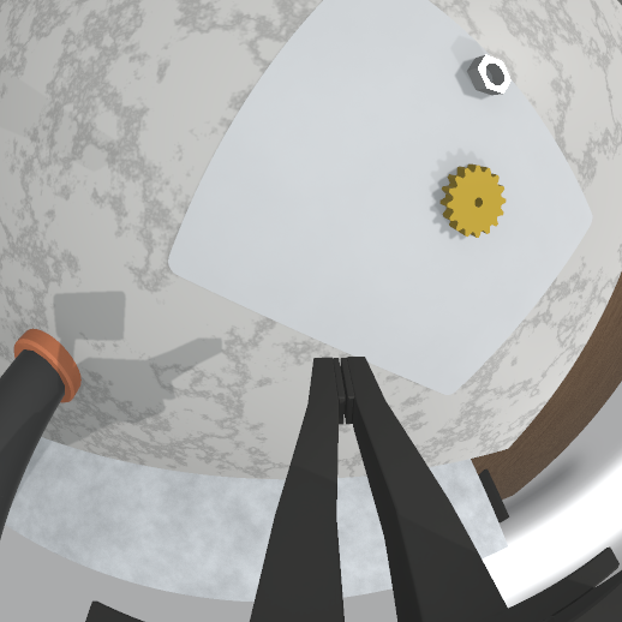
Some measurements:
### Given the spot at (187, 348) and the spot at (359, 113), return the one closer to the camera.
The spot at (359, 113)

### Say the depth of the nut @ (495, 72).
Around 11.7 cm

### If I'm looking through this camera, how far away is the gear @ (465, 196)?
Around 16.2 cm

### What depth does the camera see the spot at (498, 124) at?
Around 14.2 cm

